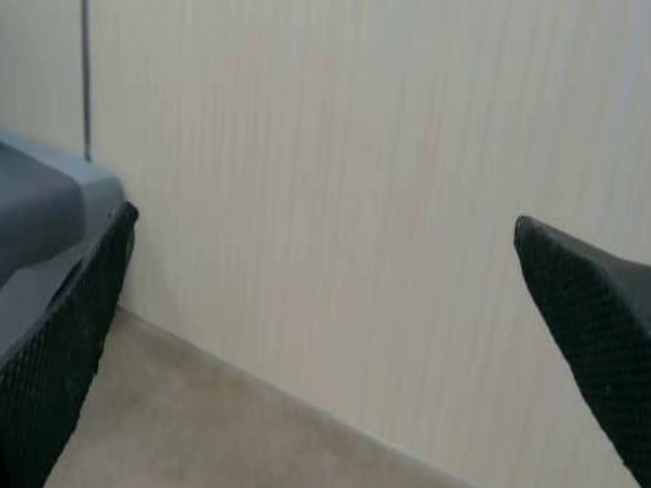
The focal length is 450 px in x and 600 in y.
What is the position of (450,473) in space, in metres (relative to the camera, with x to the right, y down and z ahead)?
(0.242, 0.337, 0.900)

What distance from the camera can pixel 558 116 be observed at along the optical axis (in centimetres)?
72.0

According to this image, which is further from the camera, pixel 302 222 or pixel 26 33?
pixel 26 33

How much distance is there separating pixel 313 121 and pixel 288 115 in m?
0.053

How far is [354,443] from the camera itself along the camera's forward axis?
934 millimetres

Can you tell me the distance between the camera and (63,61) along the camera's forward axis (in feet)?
3.534

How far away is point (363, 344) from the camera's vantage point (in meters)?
0.918

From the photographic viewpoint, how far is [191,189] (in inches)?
39.52

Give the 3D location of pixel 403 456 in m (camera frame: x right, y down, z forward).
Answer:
(0.156, 0.323, 0.929)

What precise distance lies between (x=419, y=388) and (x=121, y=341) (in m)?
0.702

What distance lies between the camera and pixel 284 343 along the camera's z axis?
990 mm

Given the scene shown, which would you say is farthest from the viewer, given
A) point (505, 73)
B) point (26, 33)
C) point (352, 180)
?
point (26, 33)

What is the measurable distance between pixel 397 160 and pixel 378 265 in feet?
0.511

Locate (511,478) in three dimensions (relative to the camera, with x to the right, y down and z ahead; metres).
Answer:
(0.340, 0.324, 0.853)

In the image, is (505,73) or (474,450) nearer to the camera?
(505,73)

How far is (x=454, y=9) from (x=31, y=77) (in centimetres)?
105.7

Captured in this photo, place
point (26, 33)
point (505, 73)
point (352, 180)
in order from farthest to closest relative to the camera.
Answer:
point (26, 33) → point (352, 180) → point (505, 73)

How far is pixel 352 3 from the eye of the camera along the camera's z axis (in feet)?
2.623

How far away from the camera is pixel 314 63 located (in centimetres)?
84.4

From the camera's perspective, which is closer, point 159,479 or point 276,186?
point 159,479

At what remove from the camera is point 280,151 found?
2.967ft

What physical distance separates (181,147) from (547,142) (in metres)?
0.723

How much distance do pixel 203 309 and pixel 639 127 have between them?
871mm
